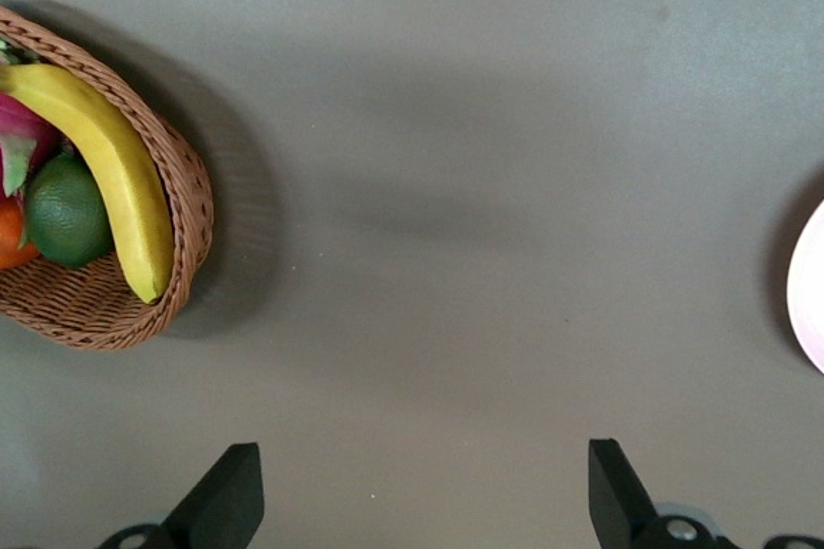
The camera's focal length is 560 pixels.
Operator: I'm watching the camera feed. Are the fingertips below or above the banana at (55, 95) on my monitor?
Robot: below
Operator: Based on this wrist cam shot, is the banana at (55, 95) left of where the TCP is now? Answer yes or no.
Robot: yes
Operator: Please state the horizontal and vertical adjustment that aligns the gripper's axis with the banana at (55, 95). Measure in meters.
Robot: left: 0.273, up: 0.141
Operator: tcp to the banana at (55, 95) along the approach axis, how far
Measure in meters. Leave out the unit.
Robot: 0.243
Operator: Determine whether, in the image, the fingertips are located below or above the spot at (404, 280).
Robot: below
